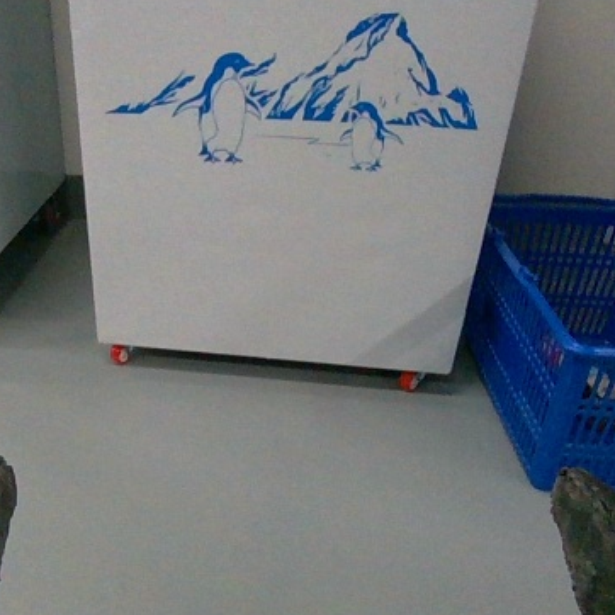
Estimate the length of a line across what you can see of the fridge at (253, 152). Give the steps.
Actual size ~ 48.9 cm
Endpoints: (82, 152), (502, 152)
Size in the image = 502 - 82 = 420 px
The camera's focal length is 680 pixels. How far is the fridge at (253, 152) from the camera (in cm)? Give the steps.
Distance from the camera = focal length * actual size / size in the image = 680 * 48.9 / 420 = 79.2 cm
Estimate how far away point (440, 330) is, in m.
0.89
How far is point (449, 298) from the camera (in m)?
0.86
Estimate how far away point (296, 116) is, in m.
0.77
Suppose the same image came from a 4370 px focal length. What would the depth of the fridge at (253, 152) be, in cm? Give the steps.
Distance from the camera = focal length * actual size / size in the image = 4370 * 48.9 / 420 = 508.8 cm
